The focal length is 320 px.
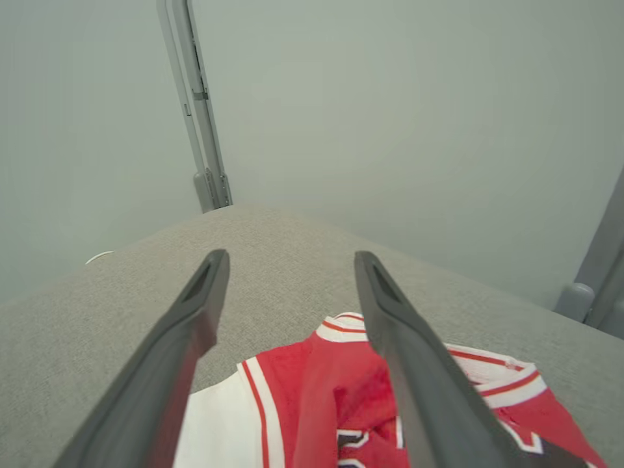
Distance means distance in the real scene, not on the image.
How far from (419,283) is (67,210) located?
85.5 centimetres

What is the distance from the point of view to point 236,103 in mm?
863

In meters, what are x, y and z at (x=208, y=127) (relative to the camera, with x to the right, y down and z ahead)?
(-0.323, -0.335, 0.975)

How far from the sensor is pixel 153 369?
63 millimetres

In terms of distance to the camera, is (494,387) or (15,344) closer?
(494,387)

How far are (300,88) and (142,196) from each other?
562mm

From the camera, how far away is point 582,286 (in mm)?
512

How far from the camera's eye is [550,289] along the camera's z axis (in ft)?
1.80

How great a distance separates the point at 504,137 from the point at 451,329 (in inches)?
14.19

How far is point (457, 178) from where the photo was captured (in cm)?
57.9

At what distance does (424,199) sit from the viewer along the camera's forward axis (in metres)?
0.63

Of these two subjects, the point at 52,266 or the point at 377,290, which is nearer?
the point at 377,290

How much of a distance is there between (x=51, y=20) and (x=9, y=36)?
9.2 centimetres

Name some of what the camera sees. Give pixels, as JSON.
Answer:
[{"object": "garment", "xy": [319, 396]}]

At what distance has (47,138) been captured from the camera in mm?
673

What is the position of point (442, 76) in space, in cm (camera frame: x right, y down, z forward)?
(20.9, -25.2, 52.8)

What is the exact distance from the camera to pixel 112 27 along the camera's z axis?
0.70 m

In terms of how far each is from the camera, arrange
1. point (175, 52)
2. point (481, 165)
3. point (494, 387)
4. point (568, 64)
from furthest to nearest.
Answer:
point (175, 52) > point (481, 165) > point (568, 64) > point (494, 387)
